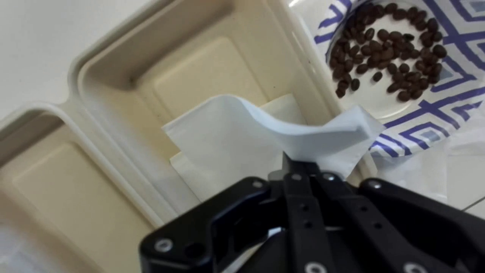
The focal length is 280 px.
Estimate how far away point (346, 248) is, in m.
0.087
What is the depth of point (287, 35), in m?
0.183
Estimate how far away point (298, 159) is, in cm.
14.9
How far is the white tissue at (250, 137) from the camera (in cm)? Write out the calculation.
Actual size ≈ 12.7 cm
Edge pixels: (174, 142), (382, 130)
Size in the image = √((382 - 174)² + (142 - 130)²) = 208 px
Distance from the camera = focal length · actual size / size in the image = 280 · 12.7 / 208 = 17.1 cm
